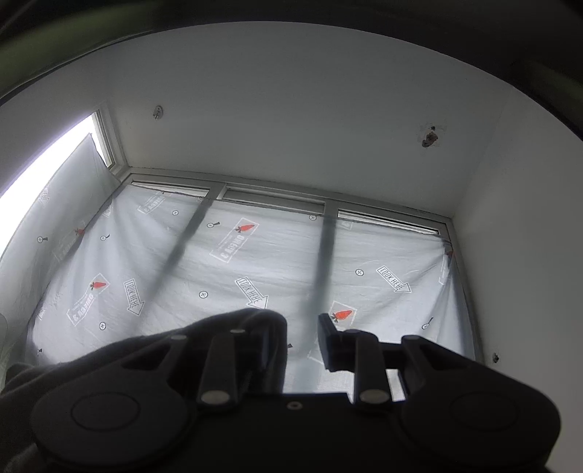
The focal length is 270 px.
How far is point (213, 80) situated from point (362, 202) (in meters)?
0.812

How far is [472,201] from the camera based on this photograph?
0.940 meters

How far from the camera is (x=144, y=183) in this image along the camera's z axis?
118.4 cm

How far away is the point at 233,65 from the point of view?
2.659 feet

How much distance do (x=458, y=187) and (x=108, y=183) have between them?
1.649 metres

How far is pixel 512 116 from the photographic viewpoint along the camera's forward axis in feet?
2.093

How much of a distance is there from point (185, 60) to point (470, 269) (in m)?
1.371

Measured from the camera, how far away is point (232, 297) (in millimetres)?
811

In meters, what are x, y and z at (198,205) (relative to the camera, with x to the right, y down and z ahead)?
(-0.424, -0.188, 1.088)

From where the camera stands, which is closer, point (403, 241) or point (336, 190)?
point (403, 241)

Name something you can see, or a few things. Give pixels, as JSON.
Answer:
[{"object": "window ahead", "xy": [254, 262]}]

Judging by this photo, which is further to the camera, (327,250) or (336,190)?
(336,190)

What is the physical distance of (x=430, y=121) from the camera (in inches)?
32.74

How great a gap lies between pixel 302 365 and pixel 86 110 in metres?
1.338

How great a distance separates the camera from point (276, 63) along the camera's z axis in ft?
2.581

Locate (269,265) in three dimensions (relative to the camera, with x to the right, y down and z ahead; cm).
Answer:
(-9.4, 5.2, 90.6)

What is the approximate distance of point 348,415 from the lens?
0.166 feet
